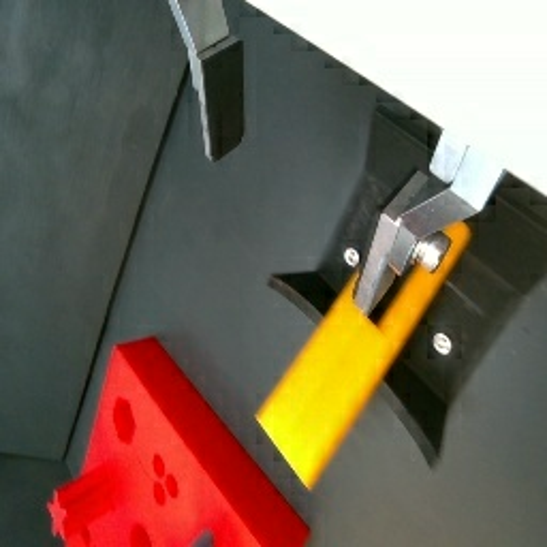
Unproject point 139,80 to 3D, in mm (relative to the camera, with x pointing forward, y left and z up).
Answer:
(337, 129, 149)

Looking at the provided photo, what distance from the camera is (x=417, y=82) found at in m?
0.07

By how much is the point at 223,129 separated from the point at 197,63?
0.089ft

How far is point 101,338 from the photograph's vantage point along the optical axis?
44.3 centimetres

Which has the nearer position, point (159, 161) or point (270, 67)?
point (270, 67)

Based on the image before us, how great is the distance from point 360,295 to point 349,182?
0.498ft

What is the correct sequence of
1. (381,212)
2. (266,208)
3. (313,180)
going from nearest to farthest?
(381,212), (313,180), (266,208)

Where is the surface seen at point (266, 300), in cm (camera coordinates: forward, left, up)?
(30.6, 0.1, -1.7)

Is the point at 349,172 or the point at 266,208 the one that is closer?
the point at 349,172

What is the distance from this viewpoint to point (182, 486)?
11.71 inches

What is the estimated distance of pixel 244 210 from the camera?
316 millimetres

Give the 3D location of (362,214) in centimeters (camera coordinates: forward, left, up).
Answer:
(25.1, -7.1, 3.4)

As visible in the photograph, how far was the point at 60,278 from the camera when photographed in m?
0.40

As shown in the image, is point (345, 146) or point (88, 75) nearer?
point (345, 146)

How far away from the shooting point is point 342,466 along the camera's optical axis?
27.0cm

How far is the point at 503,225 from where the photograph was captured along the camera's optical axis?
18.6cm

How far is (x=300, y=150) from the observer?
0.932ft

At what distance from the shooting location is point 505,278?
0.667 feet

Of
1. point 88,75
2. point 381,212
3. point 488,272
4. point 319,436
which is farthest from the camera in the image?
point 88,75

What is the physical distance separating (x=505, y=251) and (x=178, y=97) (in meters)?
0.32

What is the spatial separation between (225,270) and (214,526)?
170 millimetres

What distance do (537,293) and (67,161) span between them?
418mm

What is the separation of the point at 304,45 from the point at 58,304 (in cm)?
36.0
